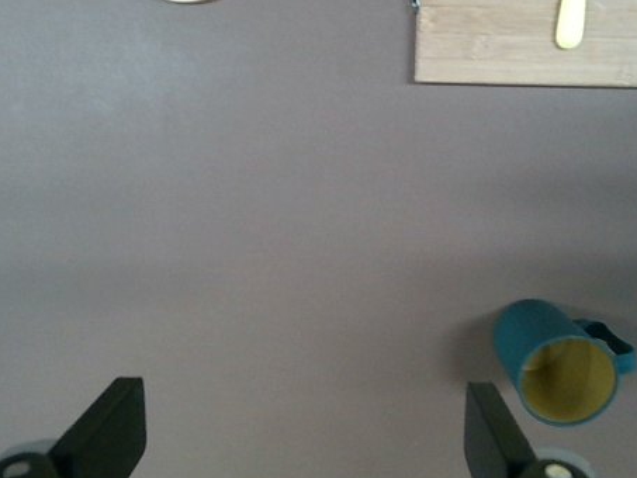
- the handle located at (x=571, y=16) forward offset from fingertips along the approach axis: 32.2 cm
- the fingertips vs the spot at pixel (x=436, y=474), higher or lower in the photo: higher
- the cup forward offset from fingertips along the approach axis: 34.7 cm
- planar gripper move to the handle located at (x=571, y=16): 20.9 cm to the right, then 19.8 cm up
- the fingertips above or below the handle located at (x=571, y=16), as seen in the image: below
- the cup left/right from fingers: 22.6 cm to the right
